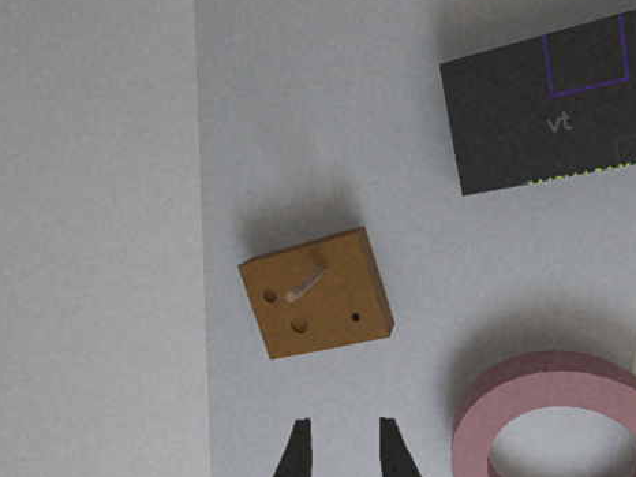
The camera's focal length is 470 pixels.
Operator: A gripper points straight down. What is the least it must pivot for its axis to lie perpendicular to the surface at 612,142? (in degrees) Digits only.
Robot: 0
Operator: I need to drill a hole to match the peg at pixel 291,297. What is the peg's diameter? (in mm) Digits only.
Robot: 5
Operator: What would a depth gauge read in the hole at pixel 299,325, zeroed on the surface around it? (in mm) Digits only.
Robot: 3
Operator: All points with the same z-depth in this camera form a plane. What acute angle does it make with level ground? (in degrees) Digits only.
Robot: 21
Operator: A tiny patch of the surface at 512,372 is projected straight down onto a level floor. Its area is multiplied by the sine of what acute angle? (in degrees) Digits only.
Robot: 1
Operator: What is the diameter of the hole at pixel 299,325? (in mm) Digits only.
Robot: 10
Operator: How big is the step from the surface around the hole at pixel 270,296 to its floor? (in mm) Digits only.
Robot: 3
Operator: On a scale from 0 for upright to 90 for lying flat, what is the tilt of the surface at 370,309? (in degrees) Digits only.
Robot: 90
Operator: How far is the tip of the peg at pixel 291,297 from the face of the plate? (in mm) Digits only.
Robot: 48
